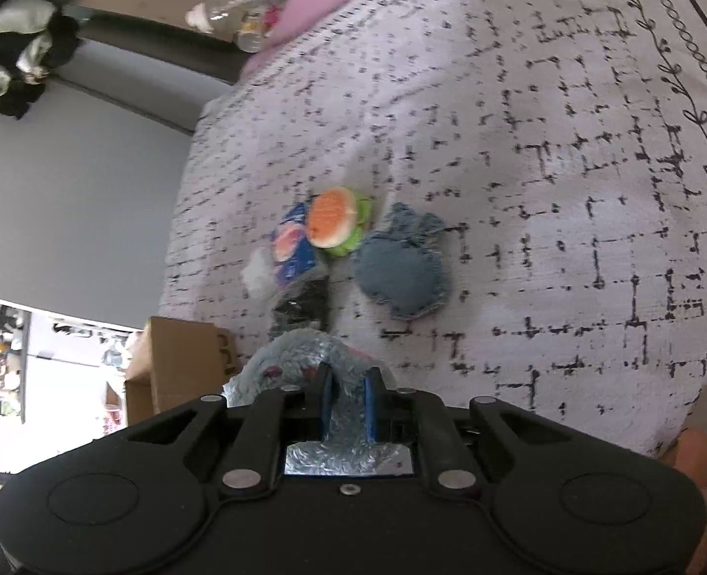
> What is the distance between the camera and the spot at (x=265, y=163)? Measure in cm. No need to be exact.
40
> distance from camera to the spot at (x=616, y=186)? Measure in cm. No need to be exact.
15
> What distance is the spot at (x=482, y=23) from the camera at? Measure in cm. No need to be exact.
22
> The spot at (x=380, y=83) — depth? Measure in cm. No need to be exact.
29
> Camera distance of the spot at (x=72, y=329)? Measure in cm. No need to be exact.
129
> How far are the spot at (x=72, y=329) and the spot at (x=482, y=23) from each other? Measure in cm. No need to be exact.
178
> What's the camera depth reading for the spot at (x=155, y=373)? Measure in cm. No need to be exact.
28
